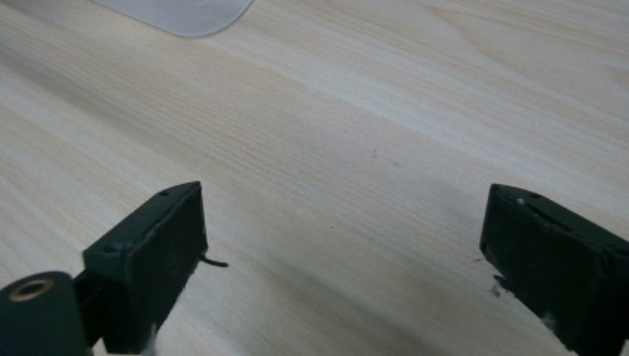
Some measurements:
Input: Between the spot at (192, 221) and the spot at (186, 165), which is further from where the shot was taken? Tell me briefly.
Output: That's the spot at (186, 165).
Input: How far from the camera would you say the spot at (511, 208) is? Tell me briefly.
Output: I'd estimate 7.9 centimetres.
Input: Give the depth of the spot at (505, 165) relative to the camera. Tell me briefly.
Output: It's about 13.3 centimetres away.
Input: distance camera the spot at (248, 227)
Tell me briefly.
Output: Roughly 13.5 centimetres from the viewpoint.
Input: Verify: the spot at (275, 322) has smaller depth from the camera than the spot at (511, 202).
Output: no
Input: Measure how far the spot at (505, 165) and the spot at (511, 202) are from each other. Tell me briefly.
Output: Around 6.3 centimetres, point to point.
